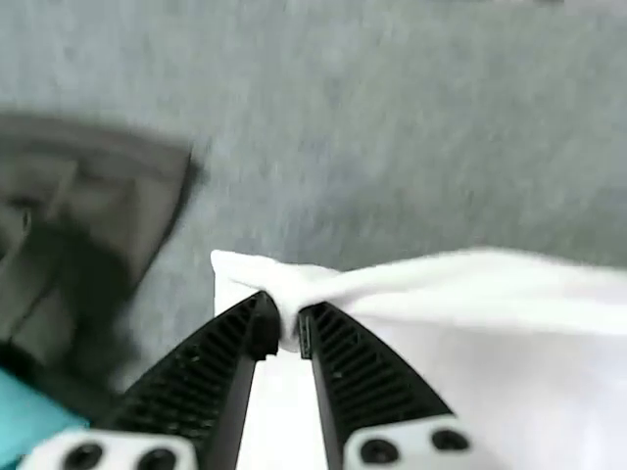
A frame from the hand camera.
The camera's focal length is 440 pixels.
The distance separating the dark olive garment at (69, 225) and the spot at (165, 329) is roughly 68 millimeters.
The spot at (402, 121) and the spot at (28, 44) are 209 millimeters apart.
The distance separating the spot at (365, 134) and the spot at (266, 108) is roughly 55 millimeters.
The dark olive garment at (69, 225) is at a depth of 217 millimeters.
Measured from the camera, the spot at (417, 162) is 232 millimeters away.
